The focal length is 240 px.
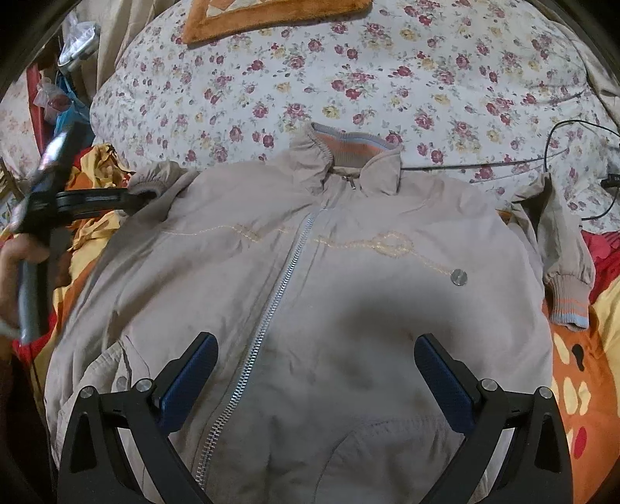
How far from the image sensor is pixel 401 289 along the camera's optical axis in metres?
0.167

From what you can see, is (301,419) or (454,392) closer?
(454,392)

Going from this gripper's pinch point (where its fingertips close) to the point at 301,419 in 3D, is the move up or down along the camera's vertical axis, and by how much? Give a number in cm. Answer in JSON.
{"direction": "down", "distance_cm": 4.4}

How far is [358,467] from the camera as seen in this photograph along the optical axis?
0.087 meters

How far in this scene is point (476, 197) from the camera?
8.58 inches

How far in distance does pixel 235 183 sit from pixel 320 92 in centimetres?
19.5

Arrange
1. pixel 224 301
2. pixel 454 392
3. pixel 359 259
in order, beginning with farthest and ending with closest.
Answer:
pixel 359 259
pixel 224 301
pixel 454 392

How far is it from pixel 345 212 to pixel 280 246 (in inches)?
3.54

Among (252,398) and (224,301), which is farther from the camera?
(224,301)

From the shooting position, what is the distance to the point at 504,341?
0.119m

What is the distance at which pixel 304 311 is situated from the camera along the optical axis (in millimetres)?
162

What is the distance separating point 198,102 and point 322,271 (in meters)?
0.437

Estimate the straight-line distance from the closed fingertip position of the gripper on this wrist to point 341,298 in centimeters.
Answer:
4.3

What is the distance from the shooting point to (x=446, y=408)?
2.75 inches

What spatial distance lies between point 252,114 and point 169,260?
0.283 meters

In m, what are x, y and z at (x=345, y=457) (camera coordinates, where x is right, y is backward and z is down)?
(0.015, -0.091, 0.097)

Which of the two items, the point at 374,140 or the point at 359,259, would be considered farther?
the point at 374,140

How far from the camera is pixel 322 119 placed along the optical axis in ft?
1.015

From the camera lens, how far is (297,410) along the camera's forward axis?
11.0 cm

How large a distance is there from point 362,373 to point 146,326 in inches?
6.62

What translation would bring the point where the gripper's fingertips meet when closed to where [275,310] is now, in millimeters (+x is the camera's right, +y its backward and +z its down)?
(-29, -37, -4)

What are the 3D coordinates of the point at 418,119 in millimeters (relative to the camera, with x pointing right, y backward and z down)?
(152, -277, -213)

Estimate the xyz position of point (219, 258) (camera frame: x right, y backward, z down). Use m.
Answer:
(-0.085, -0.201, -0.006)

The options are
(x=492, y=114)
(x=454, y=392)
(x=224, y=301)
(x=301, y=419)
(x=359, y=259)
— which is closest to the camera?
(x=454, y=392)

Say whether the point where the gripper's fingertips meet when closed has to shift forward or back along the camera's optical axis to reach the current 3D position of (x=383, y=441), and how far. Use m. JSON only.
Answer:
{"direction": "back", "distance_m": 0.033}

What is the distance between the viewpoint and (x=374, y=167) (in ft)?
0.913

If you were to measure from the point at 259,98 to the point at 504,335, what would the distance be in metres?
0.448
